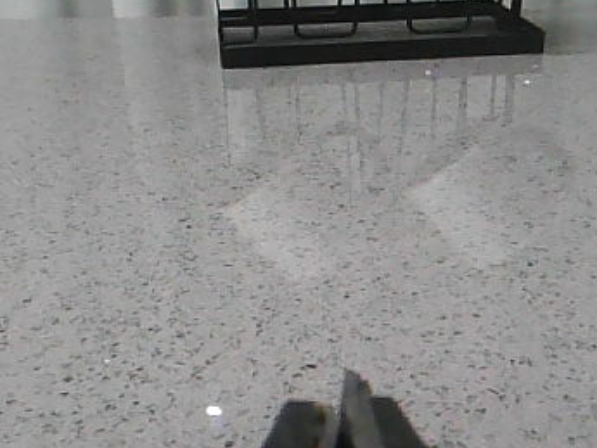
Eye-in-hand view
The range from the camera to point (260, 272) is 31.2 centimetres.
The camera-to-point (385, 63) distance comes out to 57.7 centimetres.
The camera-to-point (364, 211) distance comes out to 35.9 centimetres.
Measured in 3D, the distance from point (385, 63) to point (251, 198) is 23.6 centimetres.
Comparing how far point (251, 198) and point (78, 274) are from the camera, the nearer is point (78, 274).
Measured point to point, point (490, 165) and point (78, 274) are 19.7 centimetres apart.
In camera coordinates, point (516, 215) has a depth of 34.9 centimetres.
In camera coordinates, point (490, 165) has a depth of 40.1 centimetres.
